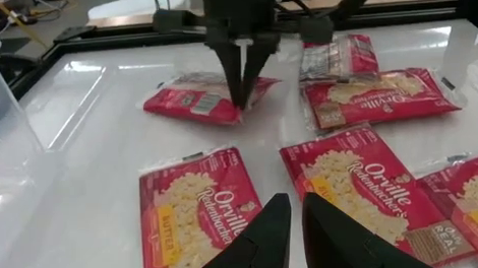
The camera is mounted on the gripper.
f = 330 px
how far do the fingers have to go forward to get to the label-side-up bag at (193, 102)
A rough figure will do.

Approx. 31 centimetres.

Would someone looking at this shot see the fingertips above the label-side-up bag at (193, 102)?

No.

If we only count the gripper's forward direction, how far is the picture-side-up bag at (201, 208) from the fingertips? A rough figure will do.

Roughly 17 centimetres.

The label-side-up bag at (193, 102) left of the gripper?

yes

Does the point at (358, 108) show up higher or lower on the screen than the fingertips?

The point at (358, 108) is higher in the photo.

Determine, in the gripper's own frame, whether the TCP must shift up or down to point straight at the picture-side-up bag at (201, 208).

You'd move down.

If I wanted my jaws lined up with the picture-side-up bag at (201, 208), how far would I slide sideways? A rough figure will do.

Approximately 7 centimetres to the left.

